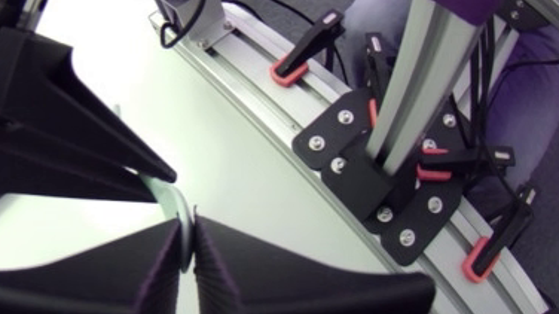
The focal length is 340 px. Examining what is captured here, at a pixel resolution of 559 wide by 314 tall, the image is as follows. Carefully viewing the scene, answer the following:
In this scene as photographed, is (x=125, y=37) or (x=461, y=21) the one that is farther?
(x=125, y=37)

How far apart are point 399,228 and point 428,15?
7.88 inches

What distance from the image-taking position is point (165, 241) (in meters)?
0.075

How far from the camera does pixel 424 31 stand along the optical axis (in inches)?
5.01

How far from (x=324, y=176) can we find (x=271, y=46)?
0.163 metres

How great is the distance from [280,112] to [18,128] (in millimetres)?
260

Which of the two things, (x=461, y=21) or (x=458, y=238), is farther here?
(x=458, y=238)

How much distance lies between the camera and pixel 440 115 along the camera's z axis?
0.313 m

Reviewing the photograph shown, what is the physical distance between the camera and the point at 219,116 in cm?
38.3

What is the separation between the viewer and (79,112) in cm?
10.3

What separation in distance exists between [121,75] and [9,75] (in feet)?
1.206

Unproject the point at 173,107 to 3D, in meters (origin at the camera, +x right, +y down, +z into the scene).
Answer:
(-0.128, -0.060, 0.392)

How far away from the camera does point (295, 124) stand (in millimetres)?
335

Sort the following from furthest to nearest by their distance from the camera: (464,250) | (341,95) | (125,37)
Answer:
(125,37)
(341,95)
(464,250)

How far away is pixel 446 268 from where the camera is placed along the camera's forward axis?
0.266 meters

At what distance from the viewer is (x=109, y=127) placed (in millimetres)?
112

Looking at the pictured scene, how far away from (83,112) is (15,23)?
49 millimetres

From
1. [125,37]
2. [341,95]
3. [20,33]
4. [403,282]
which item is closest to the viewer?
[403,282]

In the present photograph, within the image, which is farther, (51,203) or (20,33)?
(51,203)

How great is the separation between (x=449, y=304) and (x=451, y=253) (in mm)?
45

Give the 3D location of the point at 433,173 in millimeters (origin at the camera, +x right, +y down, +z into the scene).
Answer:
(141, 16, 283)

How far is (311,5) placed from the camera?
141.0 cm

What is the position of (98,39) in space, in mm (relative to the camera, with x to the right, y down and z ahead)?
(-279, -189, 455)
